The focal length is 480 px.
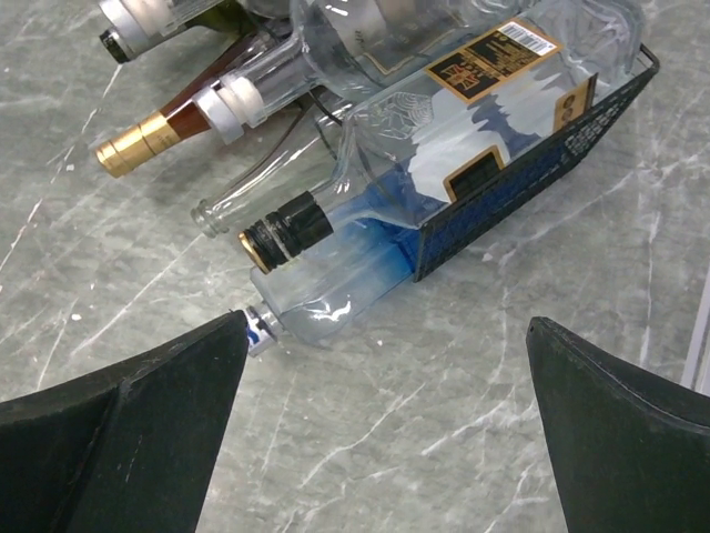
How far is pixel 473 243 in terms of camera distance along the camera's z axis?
17.01 inches

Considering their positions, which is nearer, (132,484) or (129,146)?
(132,484)

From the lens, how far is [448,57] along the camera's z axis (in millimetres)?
287

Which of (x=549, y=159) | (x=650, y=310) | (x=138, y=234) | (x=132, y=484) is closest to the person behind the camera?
(x=132, y=484)

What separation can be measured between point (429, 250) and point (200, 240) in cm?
21.8

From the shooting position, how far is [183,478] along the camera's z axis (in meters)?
0.112

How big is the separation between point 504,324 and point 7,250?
1.479 ft

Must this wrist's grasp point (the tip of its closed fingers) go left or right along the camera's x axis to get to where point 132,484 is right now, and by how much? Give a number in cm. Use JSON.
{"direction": "left", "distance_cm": 5.1}

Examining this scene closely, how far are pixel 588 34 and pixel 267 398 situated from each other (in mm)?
358

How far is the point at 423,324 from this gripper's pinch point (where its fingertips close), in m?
0.277

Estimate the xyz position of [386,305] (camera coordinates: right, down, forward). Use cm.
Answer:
(2.9, 3.5, 42.5)

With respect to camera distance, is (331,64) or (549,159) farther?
(549,159)

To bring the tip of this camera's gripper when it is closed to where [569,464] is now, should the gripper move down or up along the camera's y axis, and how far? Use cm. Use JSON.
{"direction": "down", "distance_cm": 2.7}

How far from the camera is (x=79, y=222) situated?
0.464 meters

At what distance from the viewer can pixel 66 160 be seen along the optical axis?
1.572ft

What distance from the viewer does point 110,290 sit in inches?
17.61

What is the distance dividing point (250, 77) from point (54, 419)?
0.840 ft

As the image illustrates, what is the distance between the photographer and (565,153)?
0.359 meters

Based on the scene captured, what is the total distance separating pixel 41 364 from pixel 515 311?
1.351 feet

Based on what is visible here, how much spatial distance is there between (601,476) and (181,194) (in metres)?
0.442

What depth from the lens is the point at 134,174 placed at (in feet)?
1.545

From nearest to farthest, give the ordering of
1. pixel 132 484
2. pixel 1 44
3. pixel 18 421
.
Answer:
pixel 18 421
pixel 132 484
pixel 1 44

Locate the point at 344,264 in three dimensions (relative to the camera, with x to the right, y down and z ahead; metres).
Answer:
(-0.007, -0.001, 0.360)

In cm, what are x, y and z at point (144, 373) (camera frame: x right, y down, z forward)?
(-4.1, 2.1, 9.9)

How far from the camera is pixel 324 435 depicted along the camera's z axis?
40.5 cm

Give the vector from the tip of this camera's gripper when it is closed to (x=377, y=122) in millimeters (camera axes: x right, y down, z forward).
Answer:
(4, -99, 122)

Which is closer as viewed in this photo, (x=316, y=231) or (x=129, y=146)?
(x=316, y=231)
